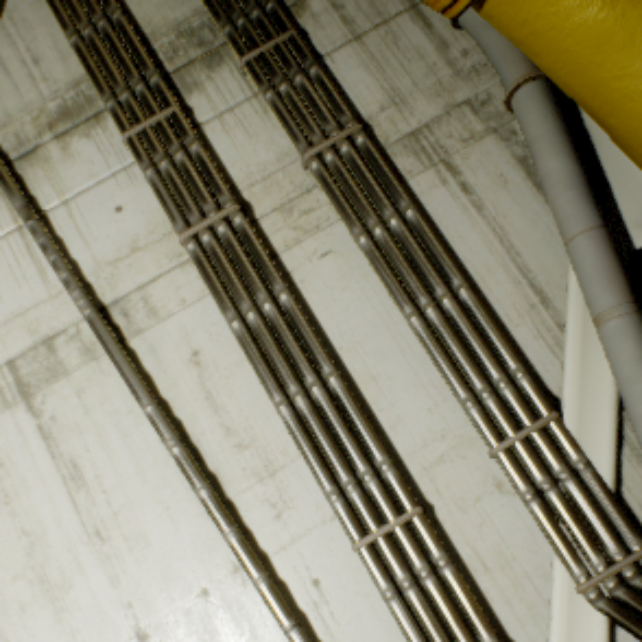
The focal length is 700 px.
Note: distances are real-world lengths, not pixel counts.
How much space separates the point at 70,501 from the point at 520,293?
294 centimetres

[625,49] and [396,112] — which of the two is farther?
[396,112]

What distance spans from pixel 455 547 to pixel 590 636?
2.70 feet

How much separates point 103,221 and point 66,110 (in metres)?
0.91

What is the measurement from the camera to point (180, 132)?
15.6ft

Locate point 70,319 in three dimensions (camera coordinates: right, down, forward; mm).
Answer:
(-1560, 28, 4525)

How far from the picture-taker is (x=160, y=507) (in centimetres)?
401

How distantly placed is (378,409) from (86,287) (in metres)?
2.04

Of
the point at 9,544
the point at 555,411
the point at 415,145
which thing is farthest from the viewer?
the point at 415,145

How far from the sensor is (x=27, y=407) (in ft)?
14.3

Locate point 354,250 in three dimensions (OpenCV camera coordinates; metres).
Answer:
(0.22, -0.41, 4.43)

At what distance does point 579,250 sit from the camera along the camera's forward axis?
385cm

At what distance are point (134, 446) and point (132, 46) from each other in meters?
2.69

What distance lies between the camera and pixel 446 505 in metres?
3.78

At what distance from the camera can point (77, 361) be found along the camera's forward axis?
174 inches

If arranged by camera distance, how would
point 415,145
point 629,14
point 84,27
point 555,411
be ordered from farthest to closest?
point 84,27 → point 415,145 → point 555,411 → point 629,14

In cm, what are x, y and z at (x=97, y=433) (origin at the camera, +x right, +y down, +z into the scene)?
(-134, 70, 422)

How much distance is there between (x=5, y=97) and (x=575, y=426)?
14.4 feet

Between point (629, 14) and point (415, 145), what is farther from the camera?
point (415, 145)

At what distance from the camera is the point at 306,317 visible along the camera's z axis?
420 centimetres

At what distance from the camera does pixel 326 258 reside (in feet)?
14.5

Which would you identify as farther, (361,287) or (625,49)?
(361,287)

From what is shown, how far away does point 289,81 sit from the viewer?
15.7 feet
